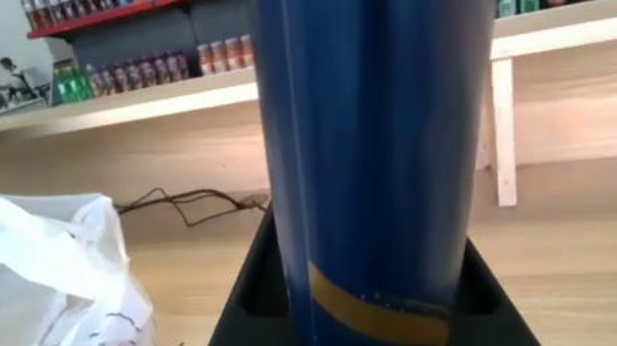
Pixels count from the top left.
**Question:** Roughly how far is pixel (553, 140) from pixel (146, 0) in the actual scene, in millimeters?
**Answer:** 1908

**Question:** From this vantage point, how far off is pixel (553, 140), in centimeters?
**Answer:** 51.1

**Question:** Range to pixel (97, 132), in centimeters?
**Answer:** 69.9

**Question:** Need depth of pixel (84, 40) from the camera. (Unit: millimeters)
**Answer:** 2257

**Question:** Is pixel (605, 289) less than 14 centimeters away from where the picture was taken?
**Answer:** nope

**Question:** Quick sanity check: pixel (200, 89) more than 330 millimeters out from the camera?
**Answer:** yep

